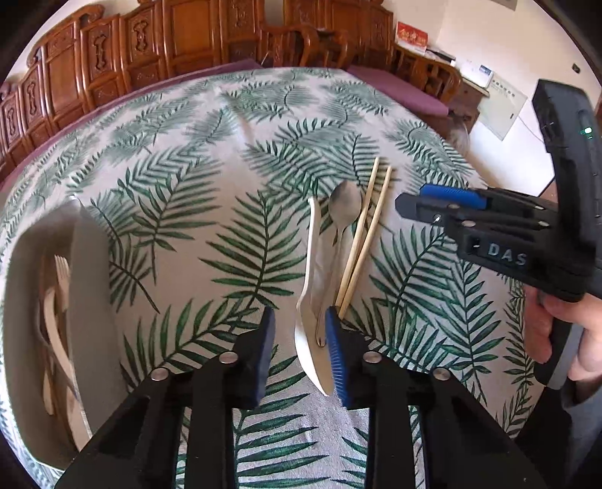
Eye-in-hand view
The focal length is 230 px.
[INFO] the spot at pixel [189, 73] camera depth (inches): 28.2
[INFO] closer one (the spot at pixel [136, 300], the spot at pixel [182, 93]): spot at pixel [136, 300]
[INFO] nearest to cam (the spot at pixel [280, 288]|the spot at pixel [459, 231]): spot at pixel [459, 231]
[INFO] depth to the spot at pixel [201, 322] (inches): 5.6
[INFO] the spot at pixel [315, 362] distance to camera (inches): 5.0
